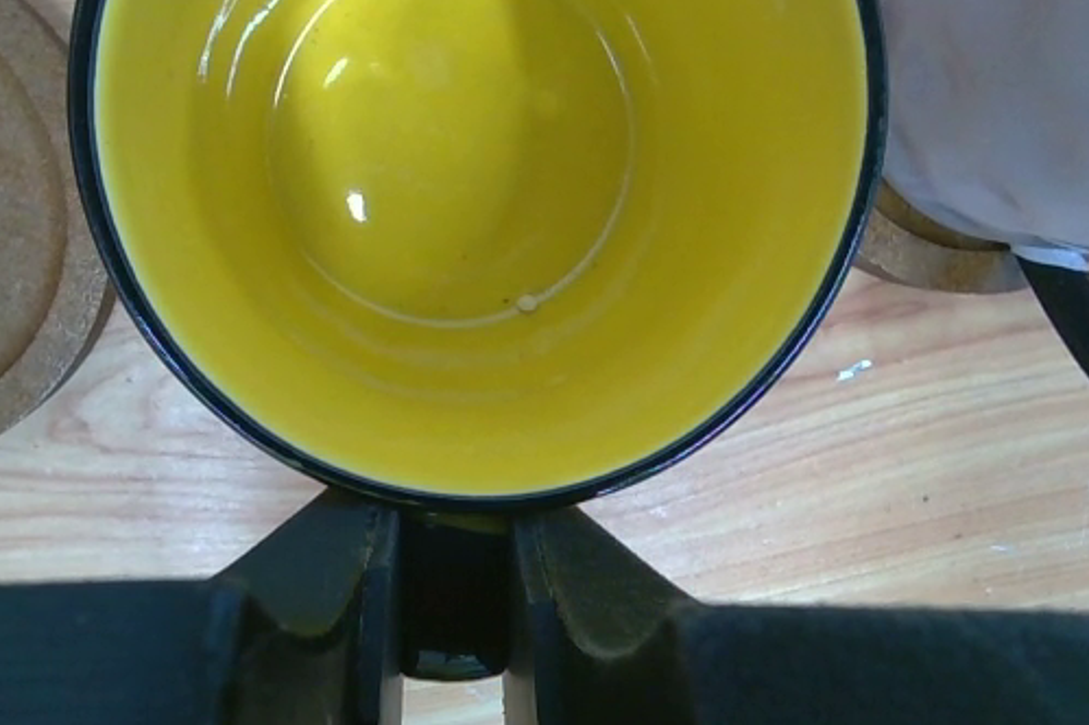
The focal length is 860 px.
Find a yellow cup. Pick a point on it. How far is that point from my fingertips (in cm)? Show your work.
Where the fingertips would meet: pixel (458, 450), depth ~ 14.9 cm
Yellow cup: pixel (476, 116), depth ~ 13.2 cm
Forward = object depth - fingertip depth = 13.2 - 14.9 = -1.7 cm
Right of the fingertips ~ 0.3 cm
Down from the fingertips ~ -5.4 cm
Straight-line distance = sqrt(forward**2 + right**2 + down**2) = sqrt((-1.7)**2 + 0.3**2 + (-5.4)**2) = 5.7 cm
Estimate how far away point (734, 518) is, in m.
0.210
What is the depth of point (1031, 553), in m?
0.222
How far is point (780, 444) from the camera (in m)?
0.208
